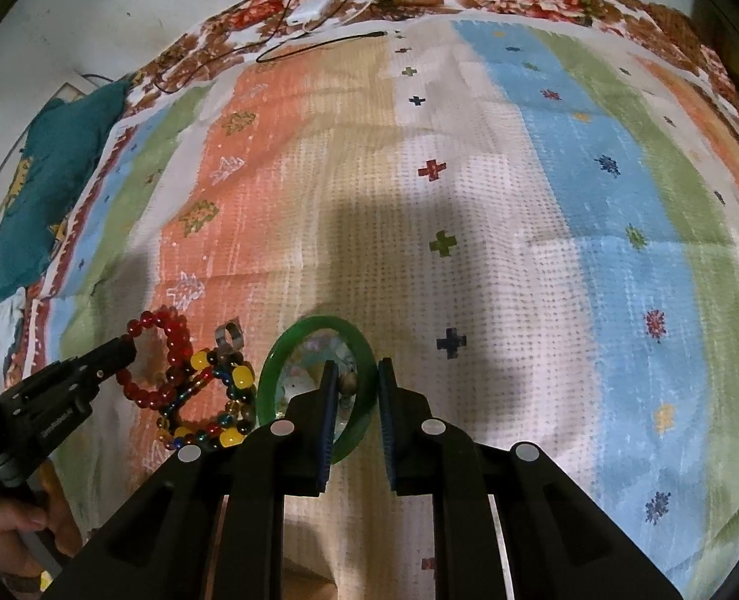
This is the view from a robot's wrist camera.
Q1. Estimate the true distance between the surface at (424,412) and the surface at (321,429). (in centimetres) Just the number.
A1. 3.2

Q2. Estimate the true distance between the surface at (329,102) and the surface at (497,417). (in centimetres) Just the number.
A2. 30.2

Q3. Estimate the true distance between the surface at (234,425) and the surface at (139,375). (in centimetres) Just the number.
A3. 11.1

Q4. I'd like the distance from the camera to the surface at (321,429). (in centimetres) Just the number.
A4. 7.8

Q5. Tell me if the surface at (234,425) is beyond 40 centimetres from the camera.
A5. No.

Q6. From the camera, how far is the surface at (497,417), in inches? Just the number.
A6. 5.2

